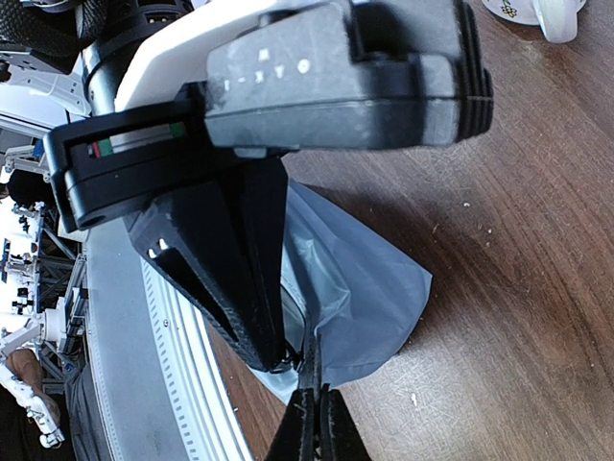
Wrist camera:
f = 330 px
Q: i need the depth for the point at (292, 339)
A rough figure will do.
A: 133 mm
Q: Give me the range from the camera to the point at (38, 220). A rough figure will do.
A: 2710 mm
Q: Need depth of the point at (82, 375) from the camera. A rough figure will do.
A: 750 mm
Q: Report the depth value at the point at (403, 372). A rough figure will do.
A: 188 mm
